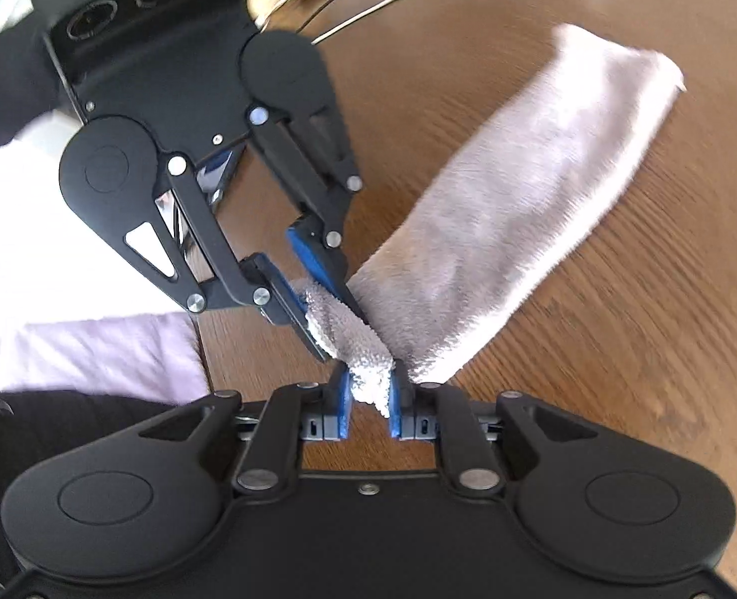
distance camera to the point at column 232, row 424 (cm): 8
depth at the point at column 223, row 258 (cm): 13
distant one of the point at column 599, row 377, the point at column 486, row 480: point at column 599, row 377
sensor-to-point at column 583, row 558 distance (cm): 4
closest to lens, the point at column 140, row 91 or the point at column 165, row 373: point at column 140, row 91
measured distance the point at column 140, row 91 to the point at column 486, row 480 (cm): 14
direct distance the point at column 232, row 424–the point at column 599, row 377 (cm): 14
